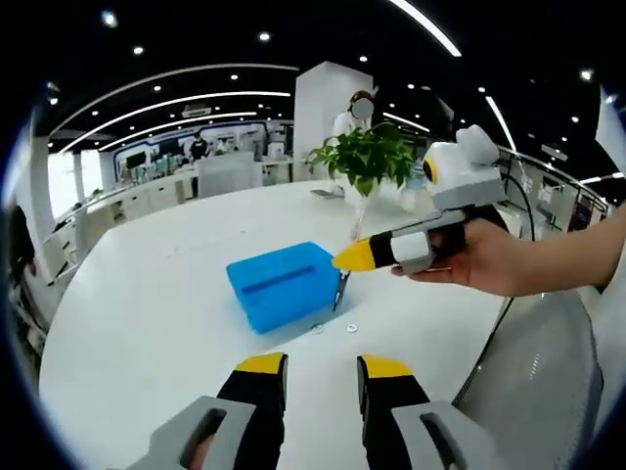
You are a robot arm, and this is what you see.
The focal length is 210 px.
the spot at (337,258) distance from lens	8.0 inches.
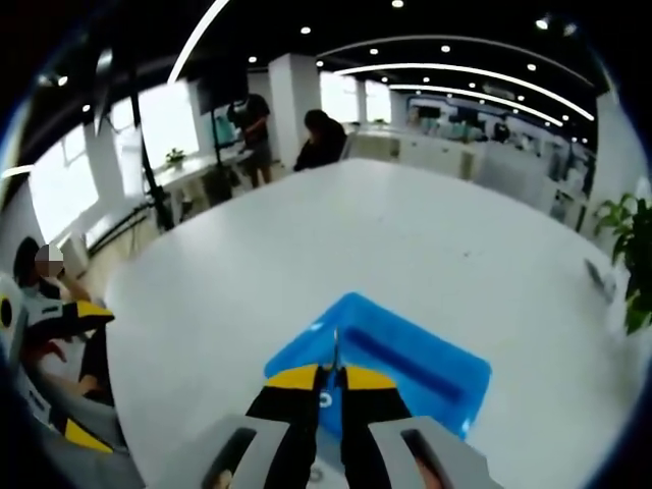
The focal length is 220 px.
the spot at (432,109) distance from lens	138.0 inches.
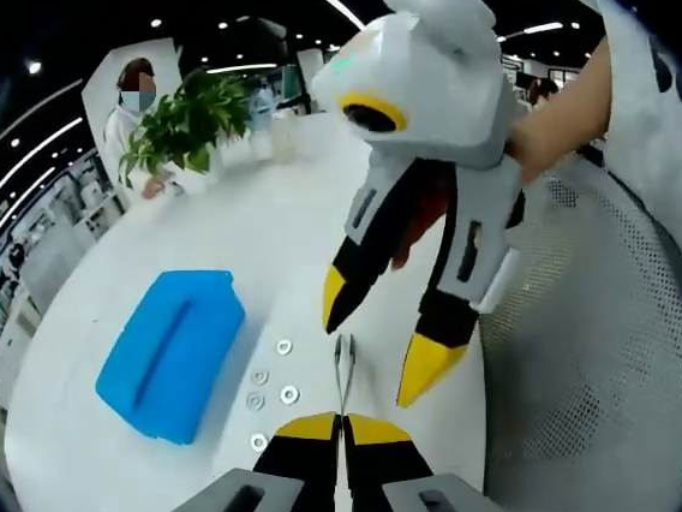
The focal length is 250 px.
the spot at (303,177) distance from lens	20.9 inches.
